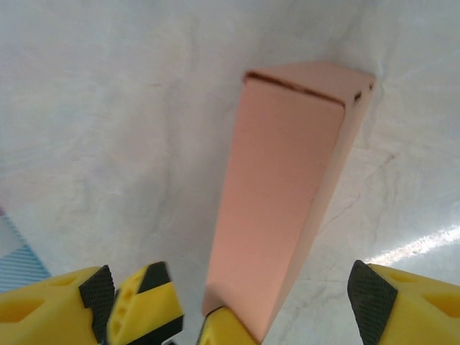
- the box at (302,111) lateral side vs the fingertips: right
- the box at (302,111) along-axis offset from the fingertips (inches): 1.3
